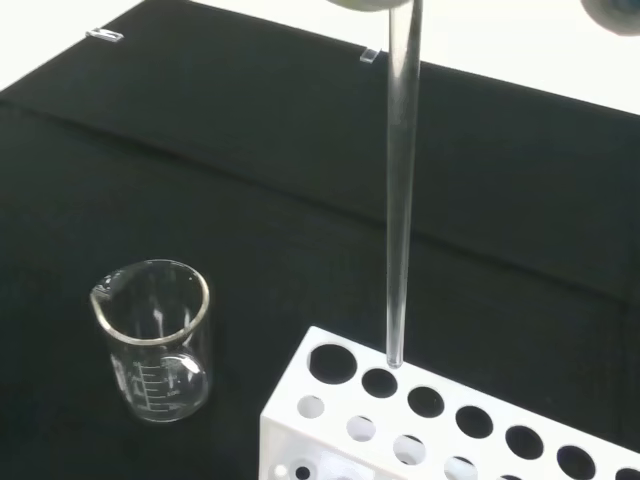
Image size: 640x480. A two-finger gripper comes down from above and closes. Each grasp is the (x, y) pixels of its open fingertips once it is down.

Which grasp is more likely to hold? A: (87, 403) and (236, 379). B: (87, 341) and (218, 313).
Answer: B

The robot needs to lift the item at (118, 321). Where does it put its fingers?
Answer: [[81, 343], [224, 314]]

